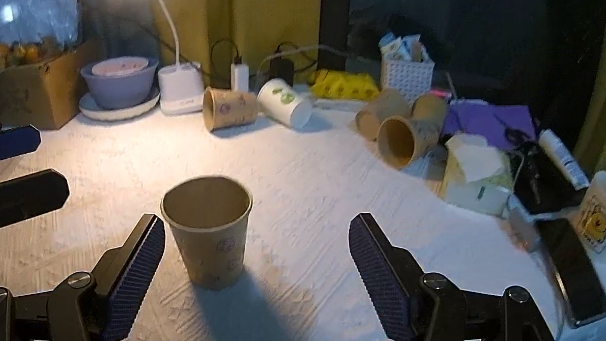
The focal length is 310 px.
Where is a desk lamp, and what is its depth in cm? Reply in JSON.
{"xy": [180, 81], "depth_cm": 61.7}
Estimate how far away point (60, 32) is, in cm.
54.4
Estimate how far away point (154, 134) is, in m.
0.52
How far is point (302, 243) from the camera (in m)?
0.31
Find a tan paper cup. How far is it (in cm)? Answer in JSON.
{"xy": [205, 212], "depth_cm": 27.9}
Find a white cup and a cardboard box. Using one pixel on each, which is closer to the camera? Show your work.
White cup: pixel (279, 102), depth ≈ 53.7 cm
Cardboard box: pixel (38, 95), depth ≈ 47.9 cm
Compare the depths: 47.9 < 53.7
Closer to the camera: cardboard box
